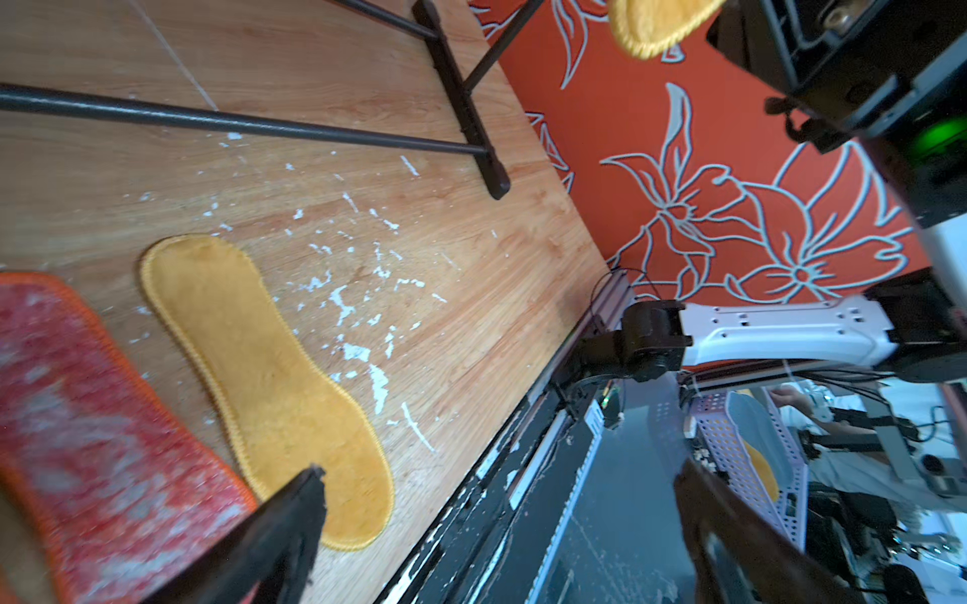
how far do the fingers have to go forward to get to the insole located at (293, 418)
=> 4.4 inches.
sideways offset the insole located at (293, 418) vs gripper
=> 5.4 inches to the left.
